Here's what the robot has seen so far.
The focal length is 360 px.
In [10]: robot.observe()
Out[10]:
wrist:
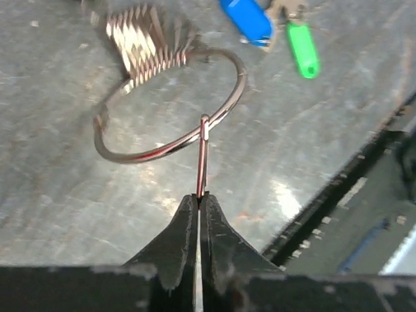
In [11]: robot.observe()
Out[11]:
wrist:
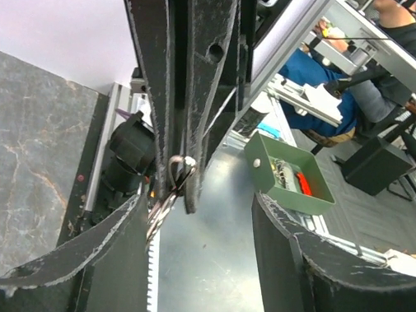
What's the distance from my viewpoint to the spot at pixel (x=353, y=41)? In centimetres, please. 92.5 centimeters
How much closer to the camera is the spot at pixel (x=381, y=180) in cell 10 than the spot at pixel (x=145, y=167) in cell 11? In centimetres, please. 16.9 centimeters
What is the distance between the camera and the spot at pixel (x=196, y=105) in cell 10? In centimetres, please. 23.6 centimeters
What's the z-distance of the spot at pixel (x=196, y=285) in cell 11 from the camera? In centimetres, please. 56.9 centimeters
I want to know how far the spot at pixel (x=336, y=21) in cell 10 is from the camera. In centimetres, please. 29.9 centimeters
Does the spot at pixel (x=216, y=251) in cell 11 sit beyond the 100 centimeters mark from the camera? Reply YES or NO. NO
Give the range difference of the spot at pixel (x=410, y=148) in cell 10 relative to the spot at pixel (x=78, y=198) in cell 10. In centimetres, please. 17.1 centimeters
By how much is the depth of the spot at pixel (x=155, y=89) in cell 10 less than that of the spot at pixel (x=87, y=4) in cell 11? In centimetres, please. 48.3 centimeters
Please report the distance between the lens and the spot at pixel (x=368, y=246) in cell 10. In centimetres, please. 36.1 centimeters
